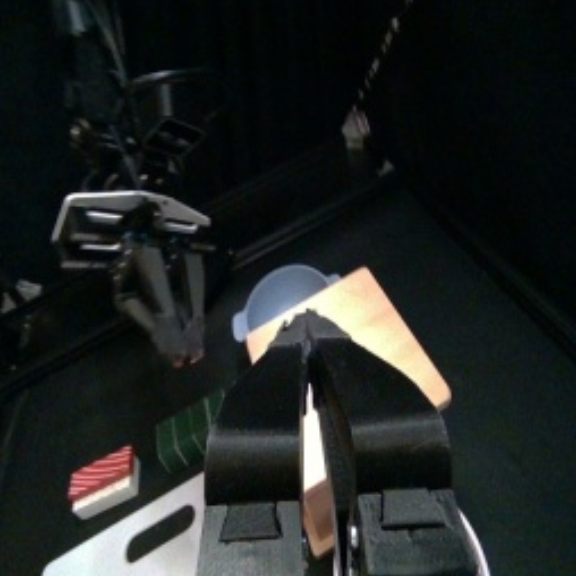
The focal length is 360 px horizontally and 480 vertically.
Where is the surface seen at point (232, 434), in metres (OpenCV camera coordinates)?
(-0.012, 0.023, 0.074)

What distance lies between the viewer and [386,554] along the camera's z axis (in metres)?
0.066

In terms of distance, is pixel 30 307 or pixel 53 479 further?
pixel 30 307

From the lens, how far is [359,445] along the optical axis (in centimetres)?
7.5

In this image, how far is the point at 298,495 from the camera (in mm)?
71

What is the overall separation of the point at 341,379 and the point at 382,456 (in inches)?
0.94

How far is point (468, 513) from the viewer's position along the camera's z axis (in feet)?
1.155

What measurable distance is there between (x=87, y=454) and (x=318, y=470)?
0.377 metres

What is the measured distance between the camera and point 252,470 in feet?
0.232

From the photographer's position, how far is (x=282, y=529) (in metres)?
0.069

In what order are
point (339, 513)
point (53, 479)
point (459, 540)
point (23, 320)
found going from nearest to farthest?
point (459, 540)
point (339, 513)
point (53, 479)
point (23, 320)

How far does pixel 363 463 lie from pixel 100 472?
0.471 metres

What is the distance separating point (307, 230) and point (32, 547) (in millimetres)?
530

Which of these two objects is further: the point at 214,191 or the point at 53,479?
the point at 214,191

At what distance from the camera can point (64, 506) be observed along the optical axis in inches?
18.11

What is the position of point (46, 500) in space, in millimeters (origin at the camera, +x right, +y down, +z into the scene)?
(-322, 212, 472)

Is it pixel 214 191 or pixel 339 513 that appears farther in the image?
pixel 214 191

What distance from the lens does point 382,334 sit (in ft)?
1.155

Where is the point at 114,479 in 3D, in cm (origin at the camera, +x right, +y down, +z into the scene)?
(-21.6, 17.9, 44.1)

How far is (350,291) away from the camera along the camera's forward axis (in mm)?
392

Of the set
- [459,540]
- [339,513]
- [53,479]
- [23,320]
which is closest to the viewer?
[459,540]

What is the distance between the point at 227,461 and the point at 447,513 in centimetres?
4.5

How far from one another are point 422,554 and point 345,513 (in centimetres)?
3.9
